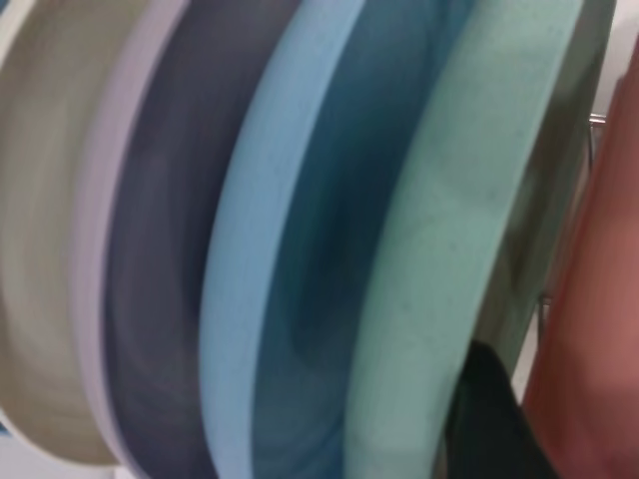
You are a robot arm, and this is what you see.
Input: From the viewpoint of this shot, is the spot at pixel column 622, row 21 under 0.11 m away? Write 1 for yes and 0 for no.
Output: 0
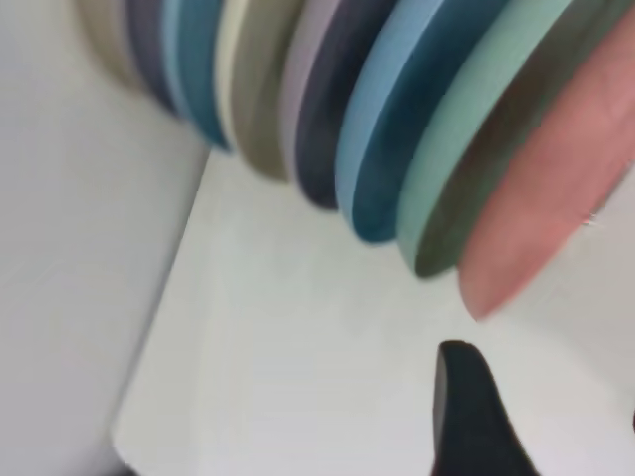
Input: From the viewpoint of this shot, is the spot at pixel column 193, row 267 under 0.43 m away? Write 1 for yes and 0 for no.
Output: 0
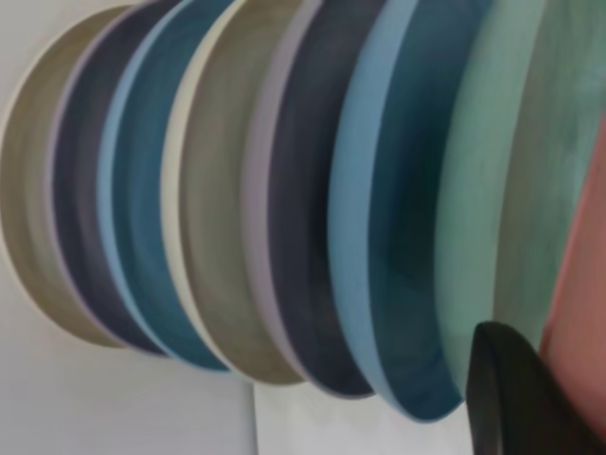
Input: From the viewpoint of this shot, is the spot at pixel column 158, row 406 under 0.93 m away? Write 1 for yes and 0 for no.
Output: 1
